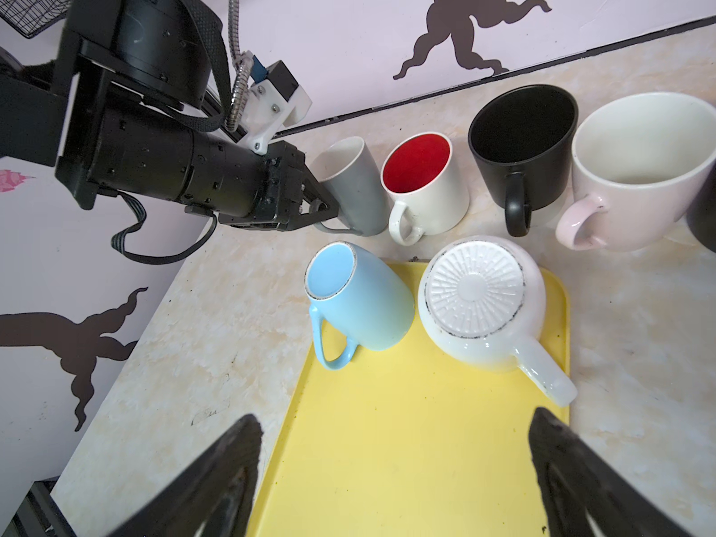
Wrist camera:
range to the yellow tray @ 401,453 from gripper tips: 21.3 cm
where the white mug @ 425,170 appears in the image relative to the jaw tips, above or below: Above
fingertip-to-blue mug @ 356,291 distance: 17.1 cm
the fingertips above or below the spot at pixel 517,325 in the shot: Below
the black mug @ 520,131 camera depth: 30.1 cm
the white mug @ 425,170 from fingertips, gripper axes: Right 4.3 cm; up 0.8 cm; forward 31.2 cm
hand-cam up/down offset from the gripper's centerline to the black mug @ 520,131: Up 5.6 cm
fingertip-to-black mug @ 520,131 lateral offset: Right 13.1 cm
